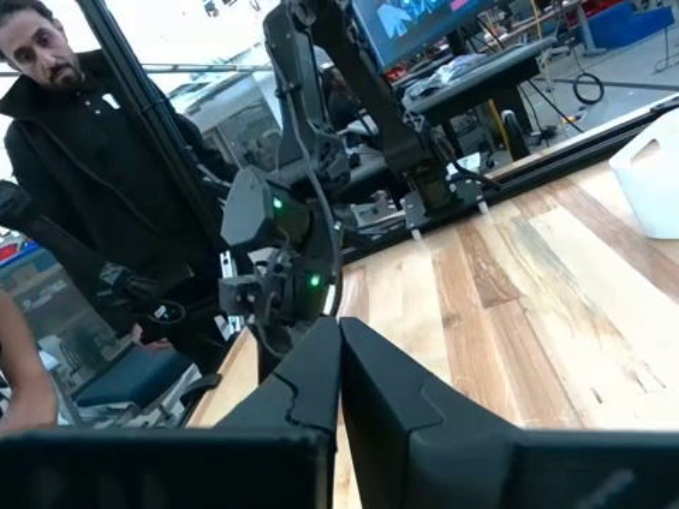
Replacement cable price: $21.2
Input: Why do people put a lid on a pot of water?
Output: A lid traps heat so the water boils faster.
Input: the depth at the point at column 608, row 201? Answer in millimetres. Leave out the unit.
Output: 571
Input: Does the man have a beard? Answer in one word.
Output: Yes
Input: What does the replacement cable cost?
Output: The replacement cable costs $21.2.
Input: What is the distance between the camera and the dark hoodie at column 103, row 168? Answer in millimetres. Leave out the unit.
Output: 1153
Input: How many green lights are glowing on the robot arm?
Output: There are two green lights glowing on the robot arm.
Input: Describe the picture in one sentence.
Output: A tilted view past a black gripper shows a wooden tabletop, black robot arms and a man in dark clothes standing in a workshop.
